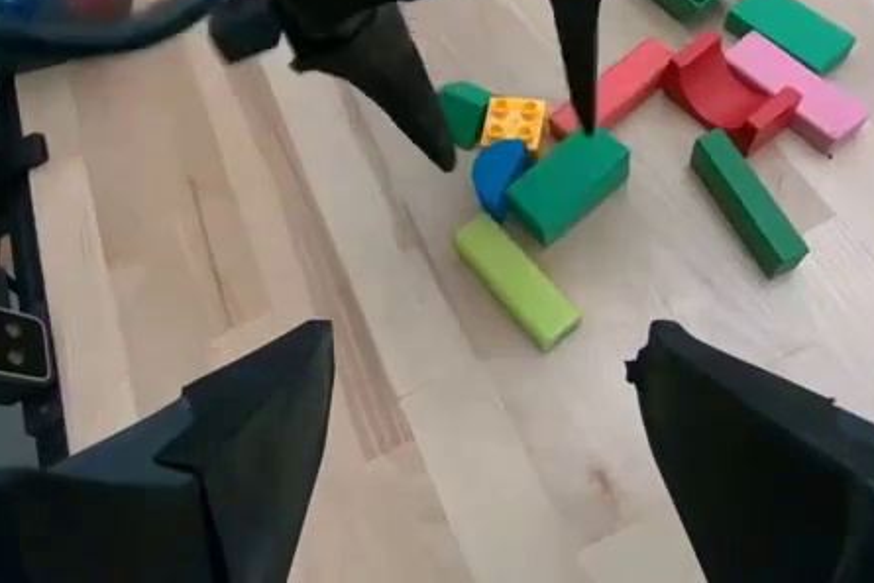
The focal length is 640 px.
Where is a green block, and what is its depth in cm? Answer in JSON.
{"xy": [491, 252], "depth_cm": 33.1}
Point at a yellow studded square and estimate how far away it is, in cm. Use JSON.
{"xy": [517, 112], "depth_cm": 35.3}
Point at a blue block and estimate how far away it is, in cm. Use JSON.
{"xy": [503, 158], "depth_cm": 33.9}
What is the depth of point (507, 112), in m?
0.354
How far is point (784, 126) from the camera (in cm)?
32.9
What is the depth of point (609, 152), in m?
0.325
